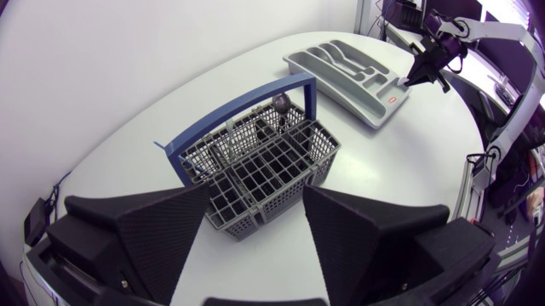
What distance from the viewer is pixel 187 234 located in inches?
3.08

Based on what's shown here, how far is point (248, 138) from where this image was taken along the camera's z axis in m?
0.295

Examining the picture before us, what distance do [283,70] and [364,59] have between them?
0.307 metres

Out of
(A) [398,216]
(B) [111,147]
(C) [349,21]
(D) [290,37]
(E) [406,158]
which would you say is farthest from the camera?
(C) [349,21]

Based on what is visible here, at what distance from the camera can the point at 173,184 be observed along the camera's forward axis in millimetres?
390

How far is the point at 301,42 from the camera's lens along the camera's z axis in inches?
29.91

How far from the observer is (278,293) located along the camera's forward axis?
0.244 meters

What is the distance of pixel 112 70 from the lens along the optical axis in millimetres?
423

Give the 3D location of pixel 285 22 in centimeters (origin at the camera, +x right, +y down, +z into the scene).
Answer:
(9.8, -53.7, 77.3)

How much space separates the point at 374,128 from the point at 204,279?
50.4cm

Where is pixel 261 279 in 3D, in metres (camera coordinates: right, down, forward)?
(-0.005, 0.237, 0.263)

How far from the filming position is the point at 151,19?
1.375ft

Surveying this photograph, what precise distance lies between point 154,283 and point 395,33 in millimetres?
1478

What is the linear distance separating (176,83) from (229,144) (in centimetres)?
46.4

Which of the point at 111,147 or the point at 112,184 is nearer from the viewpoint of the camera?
the point at 112,184

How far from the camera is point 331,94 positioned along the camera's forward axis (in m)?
0.497

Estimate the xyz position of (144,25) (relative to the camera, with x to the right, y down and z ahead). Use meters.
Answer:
(-0.354, -0.336, 0.414)

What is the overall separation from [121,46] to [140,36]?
0.068 metres

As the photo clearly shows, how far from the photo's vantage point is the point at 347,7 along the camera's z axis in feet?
3.205

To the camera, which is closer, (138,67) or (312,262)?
(312,262)

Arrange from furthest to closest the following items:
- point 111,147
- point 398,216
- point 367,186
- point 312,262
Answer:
point 111,147, point 367,186, point 312,262, point 398,216

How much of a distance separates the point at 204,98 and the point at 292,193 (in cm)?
41.3
